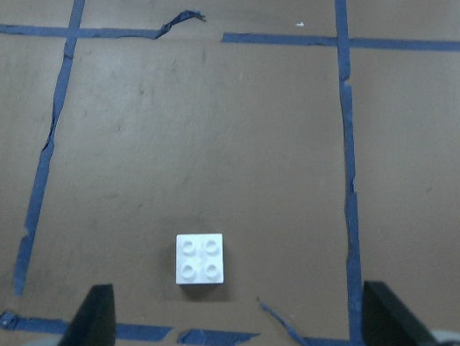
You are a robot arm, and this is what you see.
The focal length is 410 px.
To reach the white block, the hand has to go left.
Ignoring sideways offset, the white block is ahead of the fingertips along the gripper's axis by four inches.
